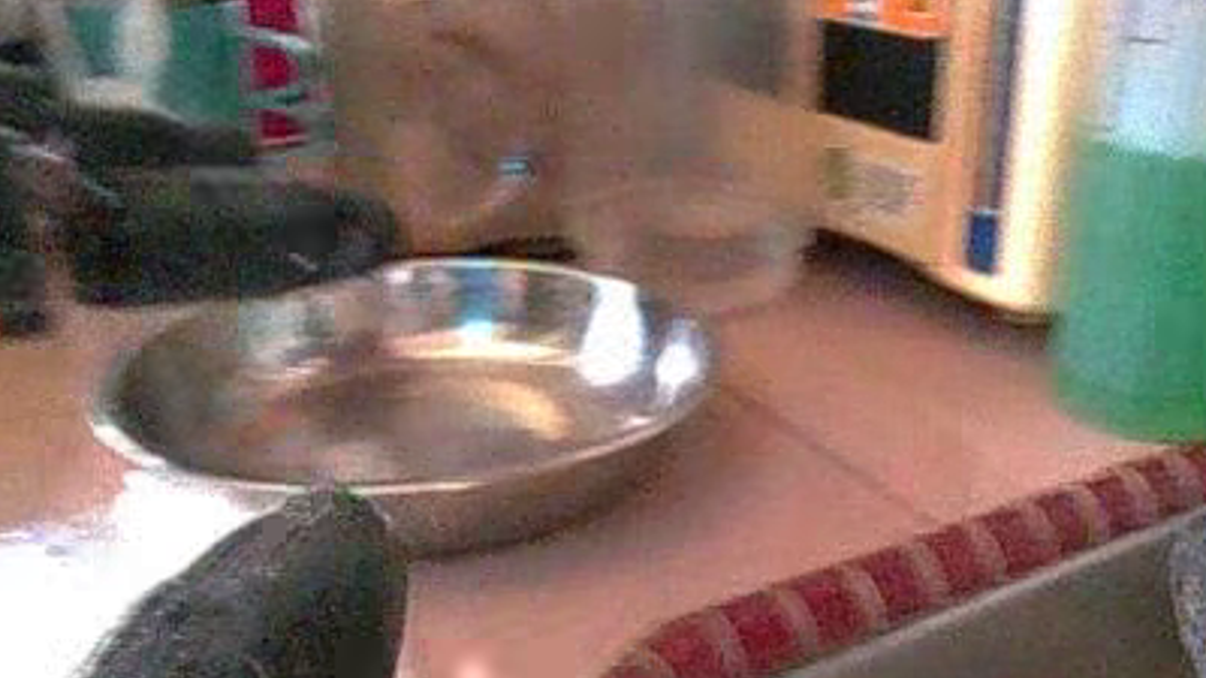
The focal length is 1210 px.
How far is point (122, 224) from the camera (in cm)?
25.1
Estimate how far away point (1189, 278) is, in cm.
32.9
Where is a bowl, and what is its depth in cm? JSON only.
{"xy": [405, 390], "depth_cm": 37.4}
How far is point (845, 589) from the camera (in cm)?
28.7
